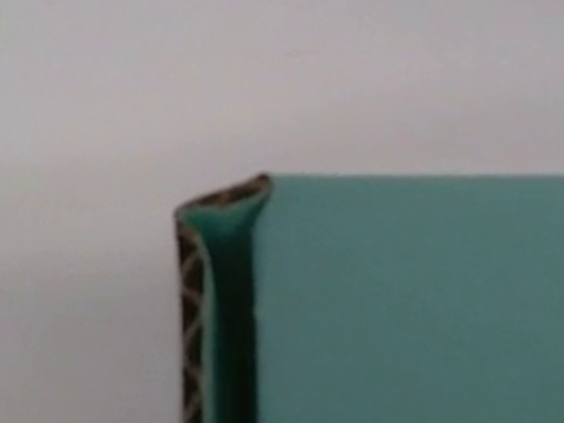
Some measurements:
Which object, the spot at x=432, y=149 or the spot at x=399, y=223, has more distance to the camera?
The spot at x=432, y=149

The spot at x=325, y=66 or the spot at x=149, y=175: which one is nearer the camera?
The spot at x=149, y=175

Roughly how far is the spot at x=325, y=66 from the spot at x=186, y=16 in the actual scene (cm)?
Around 5.3 cm

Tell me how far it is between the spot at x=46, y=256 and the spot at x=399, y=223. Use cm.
Around 17.7 cm

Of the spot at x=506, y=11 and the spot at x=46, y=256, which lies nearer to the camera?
The spot at x=46, y=256

